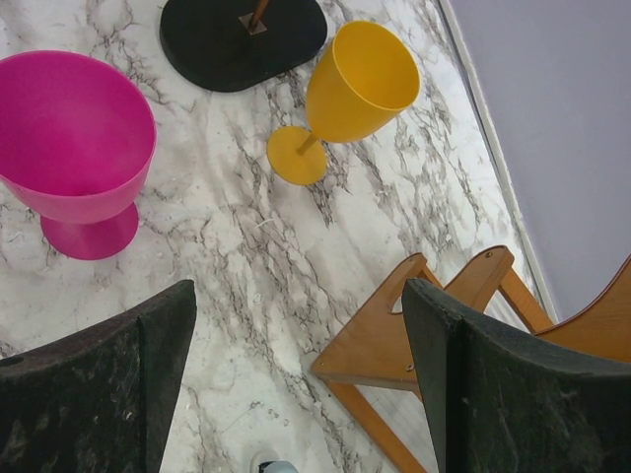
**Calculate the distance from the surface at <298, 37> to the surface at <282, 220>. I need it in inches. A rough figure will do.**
I get 9 in.

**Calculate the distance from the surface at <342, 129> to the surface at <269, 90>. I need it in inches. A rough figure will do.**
I get 7 in.

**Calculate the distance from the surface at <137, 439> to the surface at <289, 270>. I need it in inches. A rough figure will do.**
I get 12 in.

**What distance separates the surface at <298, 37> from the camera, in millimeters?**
That's 475 mm.

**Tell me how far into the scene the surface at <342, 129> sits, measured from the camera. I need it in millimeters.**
Somewhere near 334 mm.

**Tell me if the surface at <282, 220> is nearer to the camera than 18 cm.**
No

